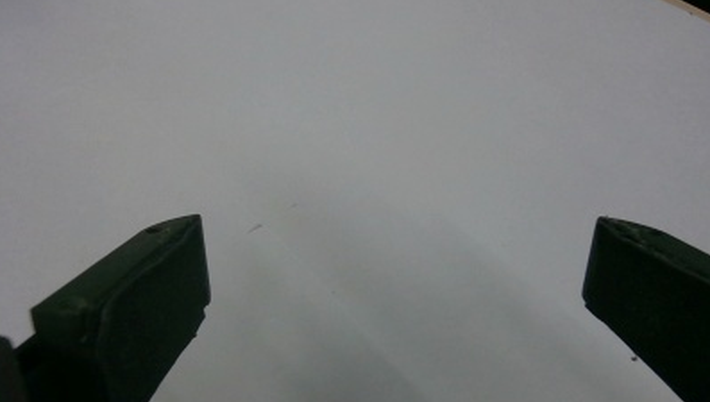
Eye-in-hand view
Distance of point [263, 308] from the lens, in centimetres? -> 14 centimetres
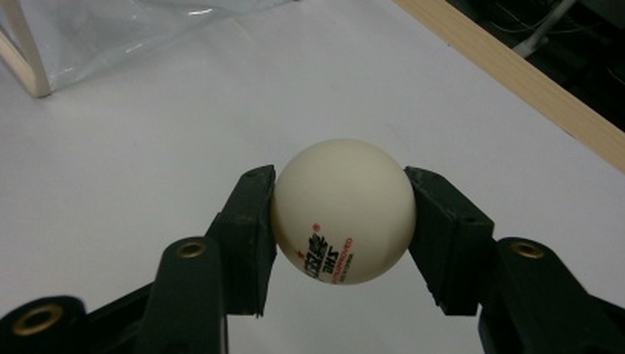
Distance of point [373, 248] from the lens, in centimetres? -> 8 centimetres
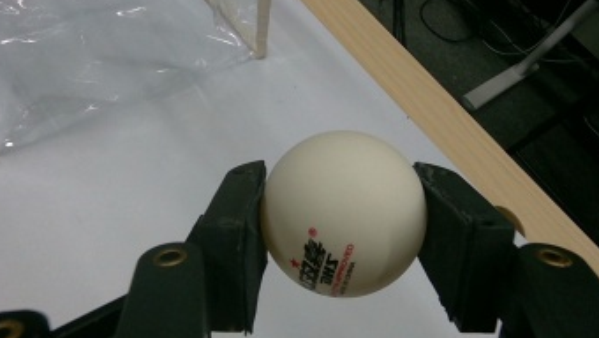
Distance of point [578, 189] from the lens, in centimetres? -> 132 centimetres
